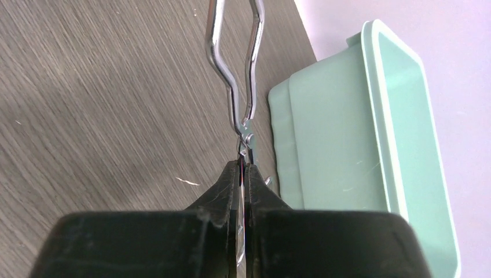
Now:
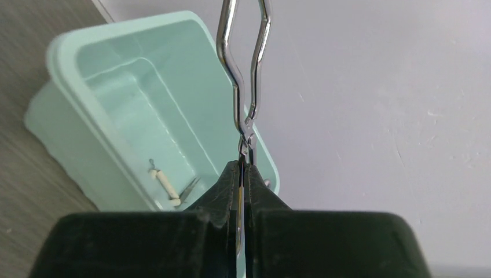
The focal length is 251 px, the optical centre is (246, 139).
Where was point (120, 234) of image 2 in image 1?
on the gripper
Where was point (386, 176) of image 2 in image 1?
out of view
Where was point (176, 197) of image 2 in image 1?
hidden
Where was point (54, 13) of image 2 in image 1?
[291, 49]
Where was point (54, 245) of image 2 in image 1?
on the gripper
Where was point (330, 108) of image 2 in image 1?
out of view
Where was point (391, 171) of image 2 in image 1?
out of view
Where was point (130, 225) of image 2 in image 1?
on the gripper
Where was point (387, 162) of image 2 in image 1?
out of view
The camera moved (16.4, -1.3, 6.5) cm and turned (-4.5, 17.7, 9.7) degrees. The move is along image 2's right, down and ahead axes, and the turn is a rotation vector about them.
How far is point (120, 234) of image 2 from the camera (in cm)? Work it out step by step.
Same point in image 1: it moves with the camera, so can't triangulate
Depth ≈ 3.2 cm
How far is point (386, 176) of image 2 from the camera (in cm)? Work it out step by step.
Same point in image 1: out of view, so can't triangulate
Depth ≈ 43.6 cm
